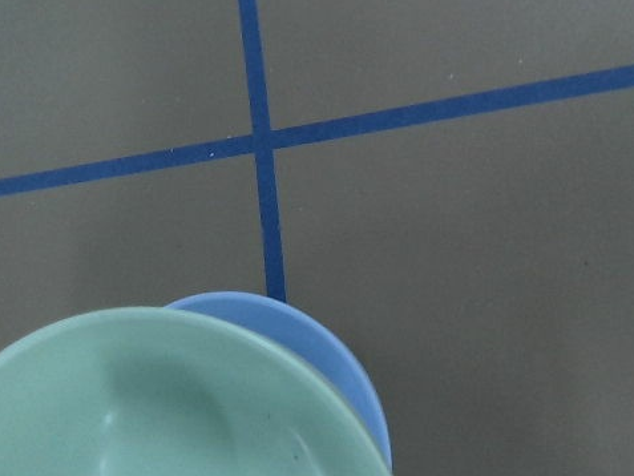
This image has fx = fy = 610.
How far is the point at (302, 27) from where the picture was taken, in centimetres?
31.5 centimeters
Give me the direct distance from the point at (302, 27) to the point at (128, 366). (in centimetres)
20.1 centimeters
distance from camera to the point at (279, 267), in centimetres?
30.8 centimeters
Depth to the point at (425, 399), please. (in centimetres)
28.1 centimeters
Q: distance between the point at (267, 186) and the point at (340, 427), in centimetres?
16.0 centimeters
Give the depth of the point at (340, 427) relative to the camera. (in centimetres)
18.0 centimeters
Depth to the point at (267, 186), please. (in centimetres)
31.4 centimeters
